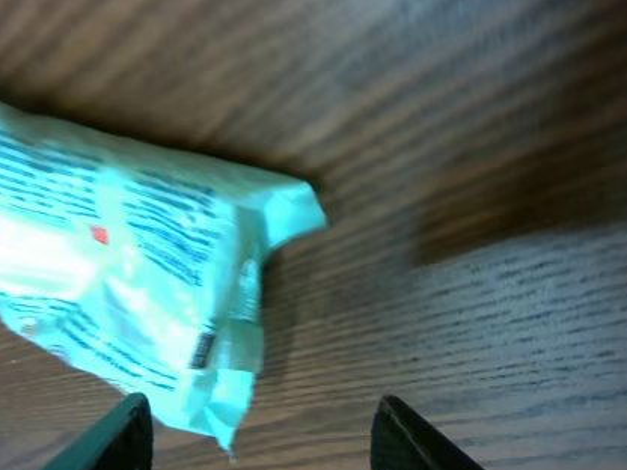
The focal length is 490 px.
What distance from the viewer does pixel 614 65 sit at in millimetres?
82

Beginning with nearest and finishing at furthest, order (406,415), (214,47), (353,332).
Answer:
(406,415) < (214,47) < (353,332)

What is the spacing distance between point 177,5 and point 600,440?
137mm

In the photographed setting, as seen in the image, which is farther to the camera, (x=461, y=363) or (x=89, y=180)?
(x=461, y=363)

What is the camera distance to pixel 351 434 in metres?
0.152

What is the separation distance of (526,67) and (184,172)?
2.59 inches

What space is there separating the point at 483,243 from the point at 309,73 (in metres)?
0.050

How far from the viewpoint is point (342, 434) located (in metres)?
0.153

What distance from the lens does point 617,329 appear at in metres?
0.105

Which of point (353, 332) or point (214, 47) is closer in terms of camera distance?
point (214, 47)

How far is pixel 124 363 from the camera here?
0.376 feet

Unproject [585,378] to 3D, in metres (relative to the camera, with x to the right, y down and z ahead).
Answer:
(0.059, 0.032, 0.113)

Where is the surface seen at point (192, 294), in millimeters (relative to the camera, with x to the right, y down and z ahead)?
(-27, 13, 105)

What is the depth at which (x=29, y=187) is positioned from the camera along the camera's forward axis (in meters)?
0.103

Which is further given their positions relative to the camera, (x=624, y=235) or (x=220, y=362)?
(x=220, y=362)

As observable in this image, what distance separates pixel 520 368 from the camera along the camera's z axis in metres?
0.117

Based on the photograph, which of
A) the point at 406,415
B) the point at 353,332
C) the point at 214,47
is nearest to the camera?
the point at 406,415

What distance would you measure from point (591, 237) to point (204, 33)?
87 millimetres

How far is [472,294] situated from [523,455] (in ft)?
0.168

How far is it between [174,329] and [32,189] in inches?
1.77

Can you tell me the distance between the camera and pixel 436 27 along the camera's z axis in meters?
0.088

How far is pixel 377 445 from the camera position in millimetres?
92

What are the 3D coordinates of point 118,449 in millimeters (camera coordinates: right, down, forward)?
(-31, 34, 73)
